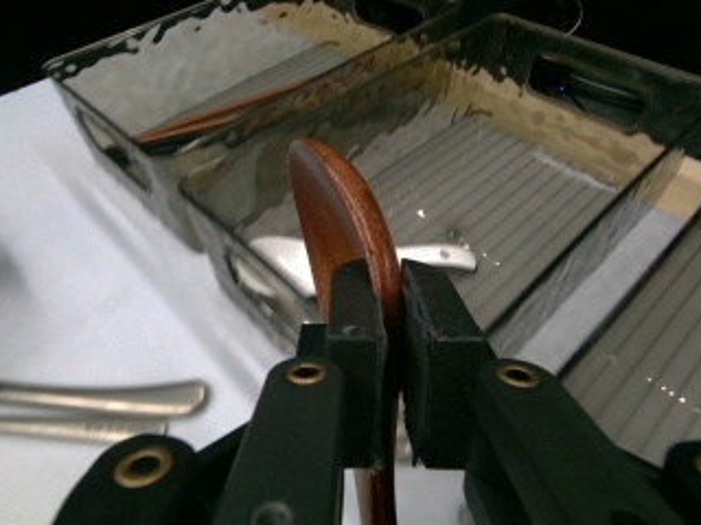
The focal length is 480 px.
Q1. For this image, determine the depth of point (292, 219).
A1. 12.2 in

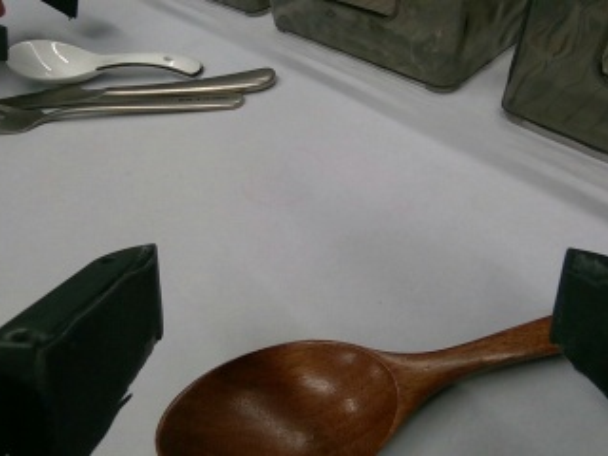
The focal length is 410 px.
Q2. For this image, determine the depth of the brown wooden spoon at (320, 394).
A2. 4.5 in

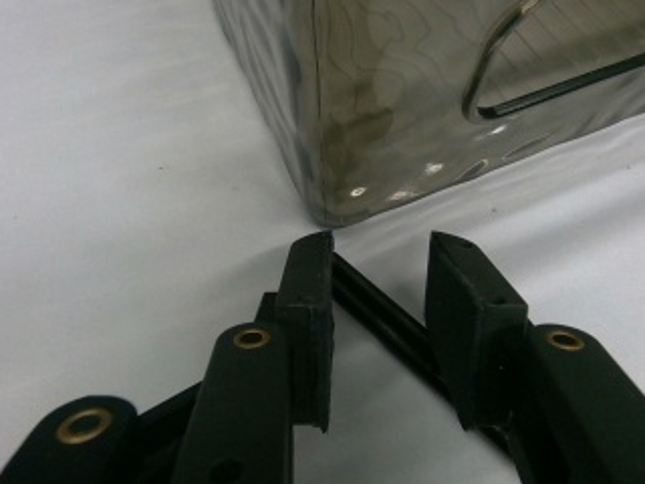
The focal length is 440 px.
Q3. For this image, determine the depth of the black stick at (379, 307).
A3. 4.1 in

